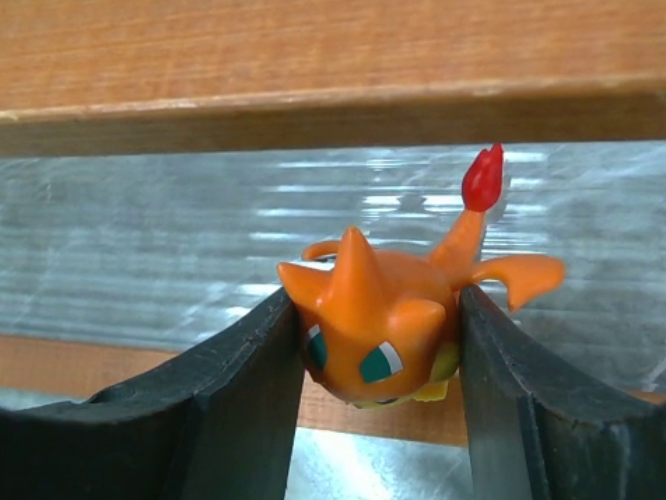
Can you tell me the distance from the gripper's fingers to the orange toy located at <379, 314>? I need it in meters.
0.04

